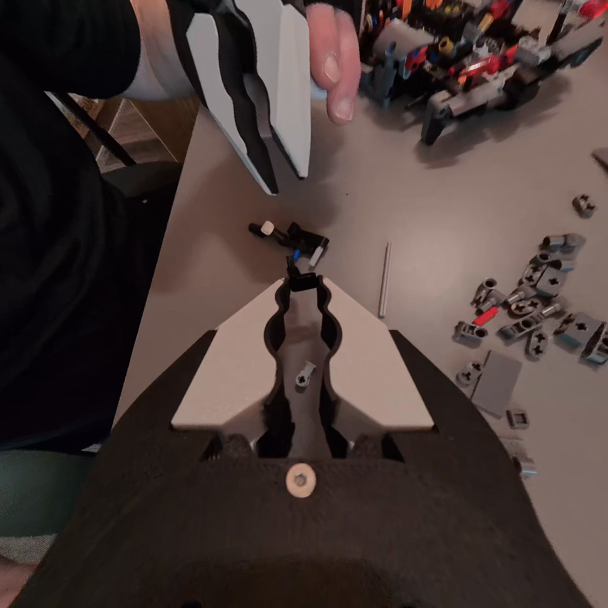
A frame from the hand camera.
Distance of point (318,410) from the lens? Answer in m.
0.160 meters

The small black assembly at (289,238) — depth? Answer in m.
0.202 meters

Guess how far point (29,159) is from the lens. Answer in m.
0.217 meters

